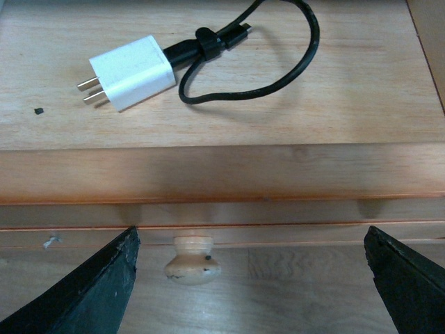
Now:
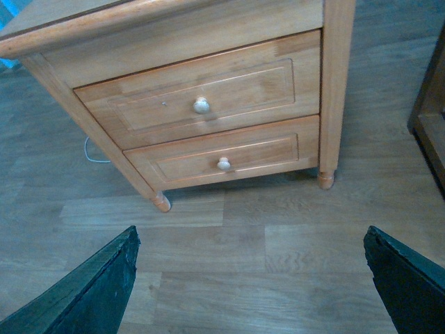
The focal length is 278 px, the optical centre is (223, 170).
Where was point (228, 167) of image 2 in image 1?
hidden
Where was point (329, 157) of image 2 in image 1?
hidden
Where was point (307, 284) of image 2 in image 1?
[302, 298]
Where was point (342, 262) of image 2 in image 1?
[348, 270]
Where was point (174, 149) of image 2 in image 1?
hidden
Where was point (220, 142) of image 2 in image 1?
hidden
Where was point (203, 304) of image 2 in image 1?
[159, 319]
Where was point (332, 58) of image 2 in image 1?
out of view
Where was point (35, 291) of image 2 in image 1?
out of view
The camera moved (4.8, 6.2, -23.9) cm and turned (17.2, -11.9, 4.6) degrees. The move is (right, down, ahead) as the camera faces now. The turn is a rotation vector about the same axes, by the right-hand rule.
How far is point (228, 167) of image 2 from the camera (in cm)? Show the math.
In image 1: hidden, so can't triangulate
Depth by eye ≈ 55.5 cm
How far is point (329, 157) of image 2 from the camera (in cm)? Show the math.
In image 1: hidden, so can't triangulate
Depth by eye ≈ 55.5 cm
